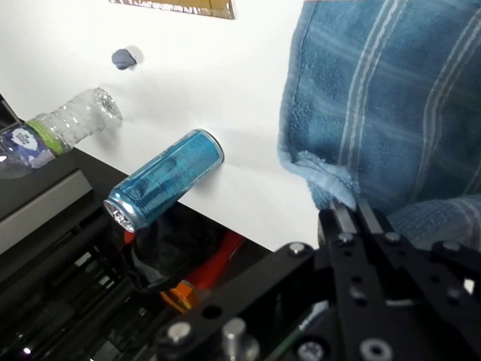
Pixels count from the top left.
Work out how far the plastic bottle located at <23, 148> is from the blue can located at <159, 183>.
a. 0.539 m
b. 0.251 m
b
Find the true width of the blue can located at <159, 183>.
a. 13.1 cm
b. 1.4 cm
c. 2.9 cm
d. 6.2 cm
d
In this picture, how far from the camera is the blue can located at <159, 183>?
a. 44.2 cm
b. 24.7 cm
a
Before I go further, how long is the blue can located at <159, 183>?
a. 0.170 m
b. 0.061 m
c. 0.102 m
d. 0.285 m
a
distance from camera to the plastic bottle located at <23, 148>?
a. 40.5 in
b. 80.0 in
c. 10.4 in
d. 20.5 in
d
